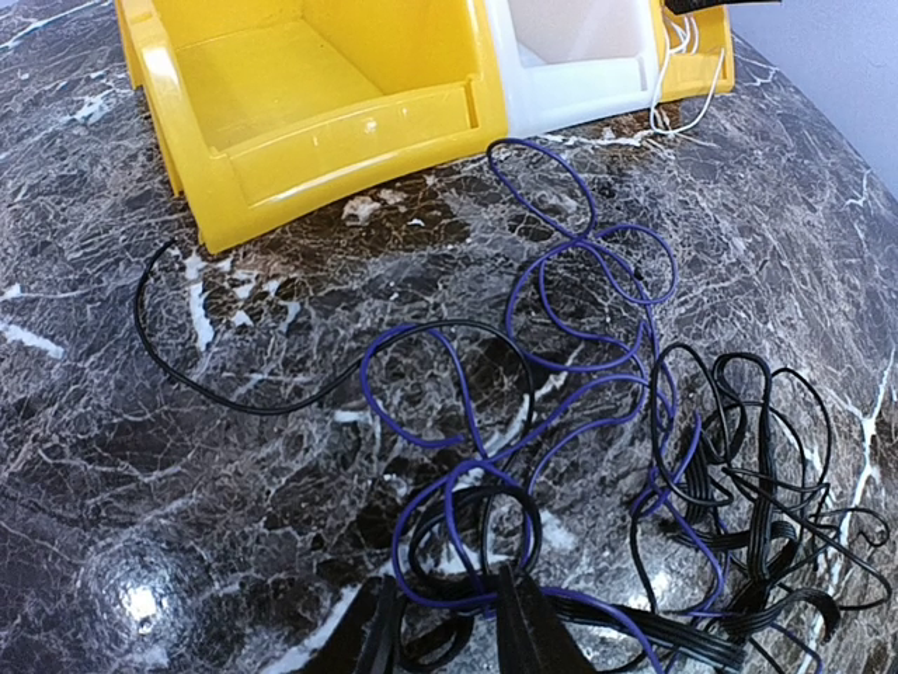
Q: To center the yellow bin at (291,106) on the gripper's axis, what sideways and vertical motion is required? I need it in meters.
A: Move 0.071 meters to the left and 0.105 meters up.
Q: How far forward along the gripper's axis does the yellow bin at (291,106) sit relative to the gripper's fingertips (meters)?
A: The yellow bin at (291,106) is 0.162 meters ahead.
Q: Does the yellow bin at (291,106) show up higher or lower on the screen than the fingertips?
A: The yellow bin at (291,106) is higher in the picture.
